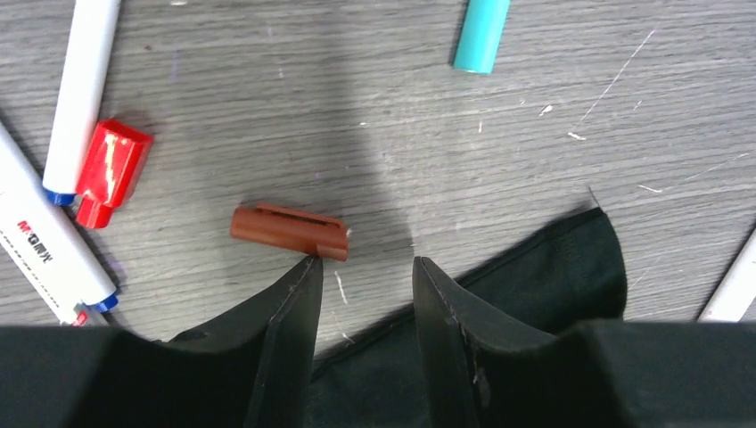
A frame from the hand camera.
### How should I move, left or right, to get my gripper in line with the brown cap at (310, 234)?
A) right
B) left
B

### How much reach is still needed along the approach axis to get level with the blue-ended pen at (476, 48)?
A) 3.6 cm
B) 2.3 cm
A

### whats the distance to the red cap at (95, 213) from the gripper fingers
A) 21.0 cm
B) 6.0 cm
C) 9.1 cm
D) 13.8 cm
C

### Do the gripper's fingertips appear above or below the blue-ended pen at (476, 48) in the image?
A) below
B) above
A

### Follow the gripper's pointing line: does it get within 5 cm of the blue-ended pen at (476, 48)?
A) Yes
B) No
B

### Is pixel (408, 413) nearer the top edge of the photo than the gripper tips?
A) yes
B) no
B

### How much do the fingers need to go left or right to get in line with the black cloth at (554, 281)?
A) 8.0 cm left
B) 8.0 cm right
B

